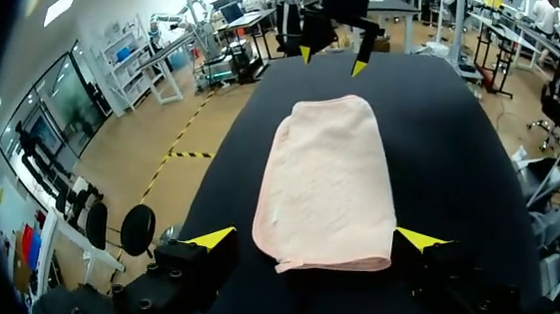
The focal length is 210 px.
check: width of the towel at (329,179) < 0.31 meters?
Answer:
Yes
